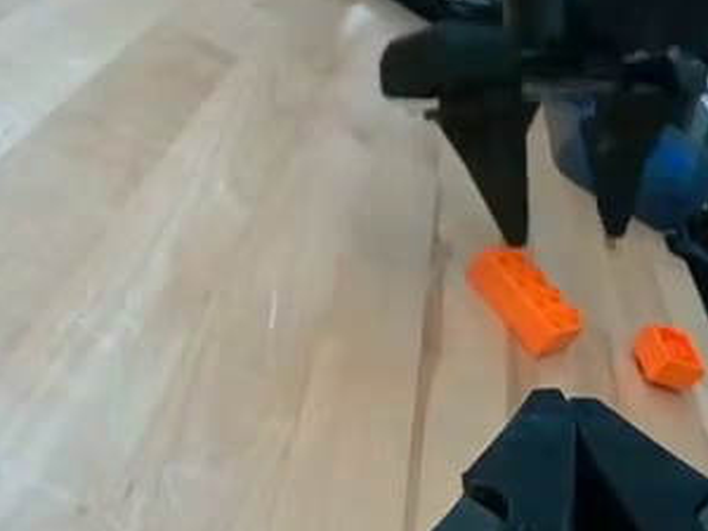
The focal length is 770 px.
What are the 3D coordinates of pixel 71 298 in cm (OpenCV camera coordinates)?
(-9.8, 1.2, 29.2)

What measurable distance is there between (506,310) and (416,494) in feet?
0.49

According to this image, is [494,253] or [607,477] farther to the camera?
[494,253]

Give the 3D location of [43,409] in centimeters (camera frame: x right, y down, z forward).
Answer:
(-9.3, 4.5, 25.2)

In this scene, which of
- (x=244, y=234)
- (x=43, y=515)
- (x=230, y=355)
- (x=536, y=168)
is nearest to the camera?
(x=43, y=515)

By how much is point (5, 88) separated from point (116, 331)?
0.14 meters

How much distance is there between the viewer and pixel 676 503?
0.07 metres

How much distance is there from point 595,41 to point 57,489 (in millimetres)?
289

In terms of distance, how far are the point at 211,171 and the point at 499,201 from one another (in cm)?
14.2

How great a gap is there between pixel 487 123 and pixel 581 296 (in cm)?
16.2

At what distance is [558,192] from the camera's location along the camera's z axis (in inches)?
23.26

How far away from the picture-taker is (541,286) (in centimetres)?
42.0

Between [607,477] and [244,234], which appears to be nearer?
[607,477]

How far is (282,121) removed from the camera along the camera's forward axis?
46.4cm

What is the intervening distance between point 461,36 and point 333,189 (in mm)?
126

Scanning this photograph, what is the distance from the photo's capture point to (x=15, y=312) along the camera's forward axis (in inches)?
10.89

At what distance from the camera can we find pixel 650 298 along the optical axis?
525mm

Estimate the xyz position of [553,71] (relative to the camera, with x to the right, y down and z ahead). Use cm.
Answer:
(9.6, -9.3, 36.1)

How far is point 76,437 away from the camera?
0.25 metres

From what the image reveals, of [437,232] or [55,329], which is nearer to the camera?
[55,329]

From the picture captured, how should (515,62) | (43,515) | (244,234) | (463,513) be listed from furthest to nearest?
(244,234), (515,62), (43,515), (463,513)

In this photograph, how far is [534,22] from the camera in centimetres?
35.4

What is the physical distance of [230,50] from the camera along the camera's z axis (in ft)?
1.65
